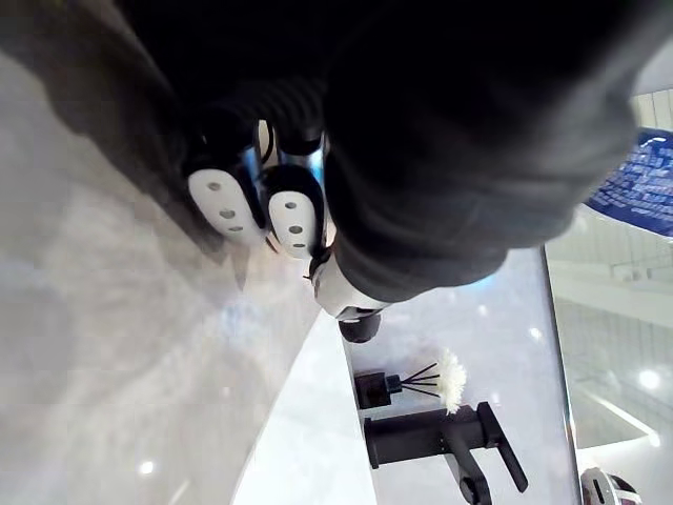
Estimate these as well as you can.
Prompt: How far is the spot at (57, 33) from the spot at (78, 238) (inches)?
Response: 1.6 in

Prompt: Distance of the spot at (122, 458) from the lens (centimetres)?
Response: 7.2 cm

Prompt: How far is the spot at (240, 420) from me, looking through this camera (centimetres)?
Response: 13.1 cm

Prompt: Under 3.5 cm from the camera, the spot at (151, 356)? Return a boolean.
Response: false

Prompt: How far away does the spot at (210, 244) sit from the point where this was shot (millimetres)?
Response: 108 mm

